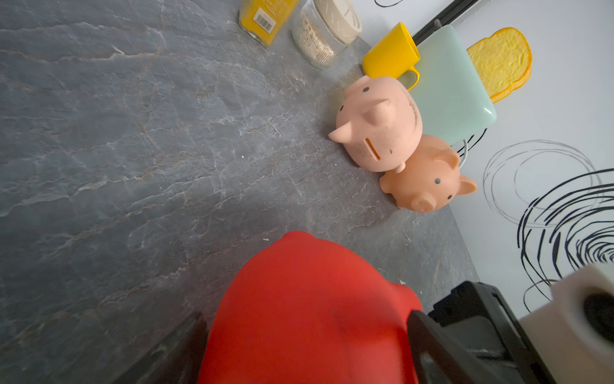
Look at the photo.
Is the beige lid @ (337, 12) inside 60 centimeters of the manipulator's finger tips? yes
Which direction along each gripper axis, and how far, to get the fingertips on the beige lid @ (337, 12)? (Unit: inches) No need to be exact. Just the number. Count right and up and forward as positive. (2, 6, 11)
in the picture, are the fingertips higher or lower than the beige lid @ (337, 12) lower
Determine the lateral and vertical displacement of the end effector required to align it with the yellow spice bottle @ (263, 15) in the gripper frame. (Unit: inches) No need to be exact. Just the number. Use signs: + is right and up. (-2, 6)
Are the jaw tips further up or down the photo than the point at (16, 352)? up
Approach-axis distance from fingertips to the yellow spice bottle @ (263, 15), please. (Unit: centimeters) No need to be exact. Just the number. 23
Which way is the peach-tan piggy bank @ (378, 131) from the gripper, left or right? right
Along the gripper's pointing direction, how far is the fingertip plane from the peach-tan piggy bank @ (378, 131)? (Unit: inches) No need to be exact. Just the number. 8
